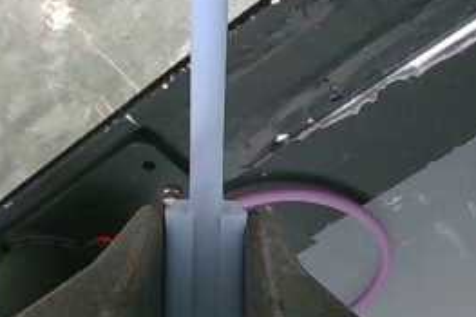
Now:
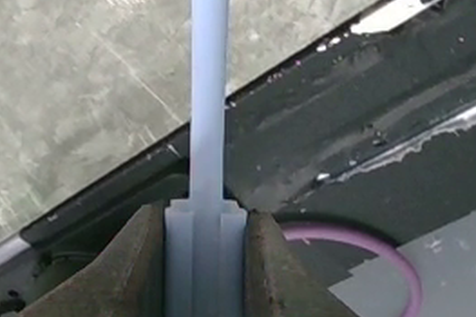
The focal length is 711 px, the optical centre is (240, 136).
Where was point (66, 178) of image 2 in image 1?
[21, 159]
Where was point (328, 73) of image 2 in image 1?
[283, 26]
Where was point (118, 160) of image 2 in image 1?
[75, 135]
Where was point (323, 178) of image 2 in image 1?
[282, 139]
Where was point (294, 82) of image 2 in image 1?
[249, 38]
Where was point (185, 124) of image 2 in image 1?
[142, 91]
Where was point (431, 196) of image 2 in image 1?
[389, 150]
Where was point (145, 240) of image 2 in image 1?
on the gripper
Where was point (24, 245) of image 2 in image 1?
out of view
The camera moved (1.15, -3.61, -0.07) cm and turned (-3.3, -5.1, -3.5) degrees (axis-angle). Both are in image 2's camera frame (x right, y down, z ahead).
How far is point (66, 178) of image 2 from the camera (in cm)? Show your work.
Same point in image 1: (21, 159)
Lens distortion: small
Without the rotation = (21, 159) rotated by (3.3, 5.1, 3.5) degrees = (89, 107)
Disparity in y = 107 - 178 = -71 px
Pixels from centre = 107 - 136 = -29 px
Depth = (focal length * move down - pixels from centre * move ahead) / disparity = (711 * (-3.61) - (-29) * (-0.07)) / (-71) = (-2566.71 - 2.03) / (-71) = -2568.74 / (-71) = 36.2 cm
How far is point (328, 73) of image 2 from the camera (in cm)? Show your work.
Same point in image 1: (283, 26)
Lens distortion: small
Without the rotation = (283, 26) rotated by (3.3, 5.1, 3.5) degrees = (356, -13)
Disparity in y = -13 - 73 = -86 px
Pixels from centre = -13 - 136 = -149 px
Depth = (focal length * move down - pixels from centre * move ahead) / disparity = (711 * (-3.61) - (-149) * (-0.07)) / (-86) = (-2566.71 - 10.43) / (-86) = -2577.14 / (-86) = 30.0 cm
